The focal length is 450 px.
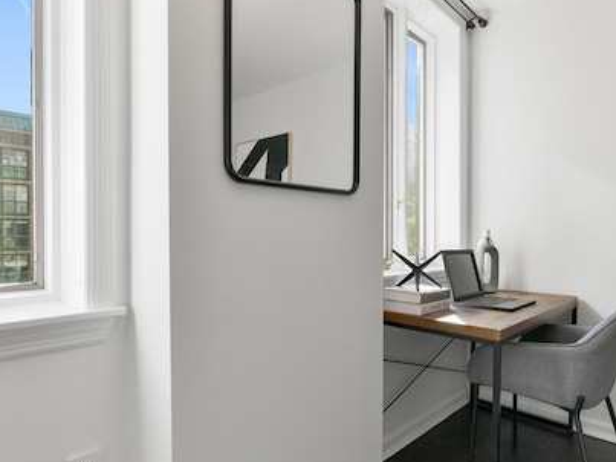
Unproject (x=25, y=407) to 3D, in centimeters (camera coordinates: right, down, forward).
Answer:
(-64, 40, 100)

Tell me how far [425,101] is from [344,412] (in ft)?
6.68

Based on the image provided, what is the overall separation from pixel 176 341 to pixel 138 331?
5.8 inches

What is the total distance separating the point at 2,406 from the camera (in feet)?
3.18

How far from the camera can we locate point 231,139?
119 centimetres

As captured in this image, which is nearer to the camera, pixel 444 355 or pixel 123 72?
pixel 123 72

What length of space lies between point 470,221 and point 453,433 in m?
1.24

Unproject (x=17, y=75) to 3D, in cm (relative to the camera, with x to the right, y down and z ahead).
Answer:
(-73, -39, 112)

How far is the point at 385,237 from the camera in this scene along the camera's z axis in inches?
95.5

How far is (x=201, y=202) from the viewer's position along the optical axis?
112 centimetres

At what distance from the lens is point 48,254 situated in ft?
3.79

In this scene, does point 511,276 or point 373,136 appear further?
point 511,276

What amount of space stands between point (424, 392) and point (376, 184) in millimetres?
1296

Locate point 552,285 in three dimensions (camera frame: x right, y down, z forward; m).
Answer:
(1.35, 0.30, 2.55)

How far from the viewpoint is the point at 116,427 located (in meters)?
1.15

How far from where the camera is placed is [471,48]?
2.85 m

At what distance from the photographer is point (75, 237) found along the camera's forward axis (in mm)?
1124

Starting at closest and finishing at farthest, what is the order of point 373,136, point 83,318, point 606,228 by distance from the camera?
point 83,318 < point 373,136 < point 606,228

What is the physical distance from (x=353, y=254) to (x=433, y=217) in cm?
144

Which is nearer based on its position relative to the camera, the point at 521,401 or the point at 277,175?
the point at 277,175

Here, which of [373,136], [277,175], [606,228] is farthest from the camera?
[606,228]

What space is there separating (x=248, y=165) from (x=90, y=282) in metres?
0.50

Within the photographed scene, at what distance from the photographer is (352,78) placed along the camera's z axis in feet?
5.12
